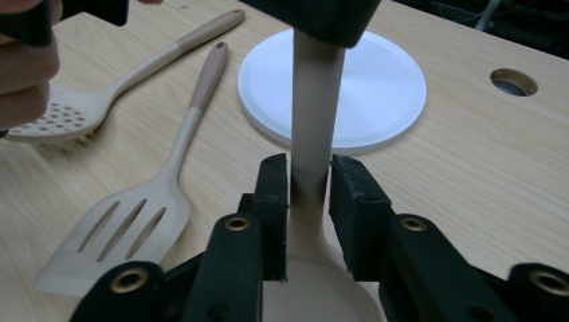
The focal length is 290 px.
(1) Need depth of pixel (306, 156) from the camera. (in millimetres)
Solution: ~94 mm.
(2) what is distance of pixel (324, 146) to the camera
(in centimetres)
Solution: ~9.3 cm.
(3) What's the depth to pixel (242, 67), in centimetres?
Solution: ~34.0 cm.
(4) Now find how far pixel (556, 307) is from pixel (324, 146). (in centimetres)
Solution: ~6.2 cm.
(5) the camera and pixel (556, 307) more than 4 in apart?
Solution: No.
